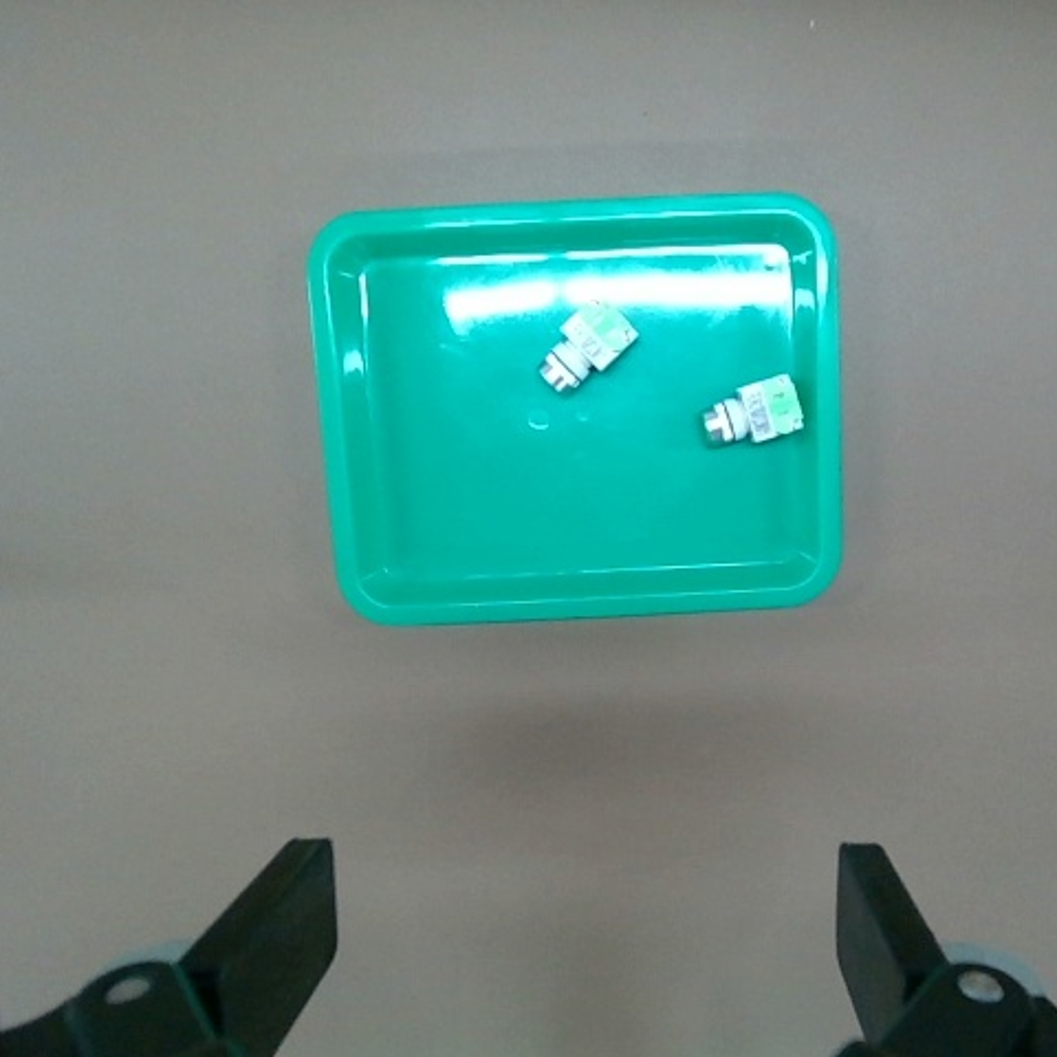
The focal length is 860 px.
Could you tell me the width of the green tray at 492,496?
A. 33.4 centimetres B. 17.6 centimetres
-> A. 33.4 centimetres
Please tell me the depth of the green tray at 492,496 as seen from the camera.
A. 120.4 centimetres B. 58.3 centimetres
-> B. 58.3 centimetres
